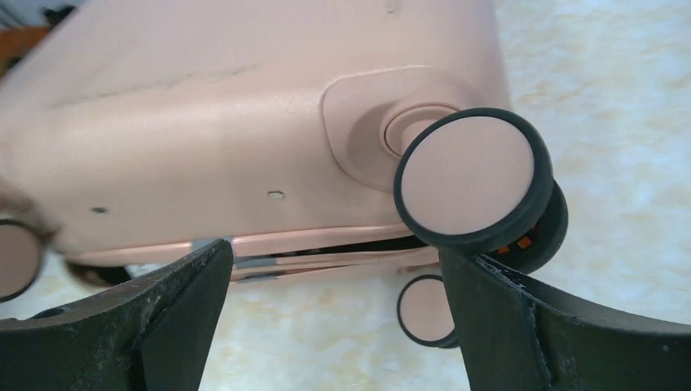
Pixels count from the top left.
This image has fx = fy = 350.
| width across the wheel at [473, 181] | 6 cm. |
| the wheel at [473, 181] distance from lens | 13 cm. |
